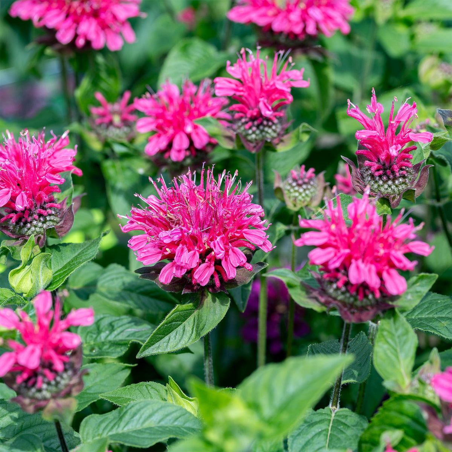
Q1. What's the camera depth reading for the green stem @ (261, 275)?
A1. Around 0.391 metres.

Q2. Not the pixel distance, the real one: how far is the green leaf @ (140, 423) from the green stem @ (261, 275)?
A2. Around 0.110 metres.

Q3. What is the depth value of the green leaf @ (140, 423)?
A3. Around 0.311 metres.

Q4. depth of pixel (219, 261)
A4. Around 0.342 metres.

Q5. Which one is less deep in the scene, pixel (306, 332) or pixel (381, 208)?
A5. Pixel (381, 208).

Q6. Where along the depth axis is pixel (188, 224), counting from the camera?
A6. Around 0.340 metres.

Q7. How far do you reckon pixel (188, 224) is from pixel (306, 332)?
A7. Around 0.159 metres.

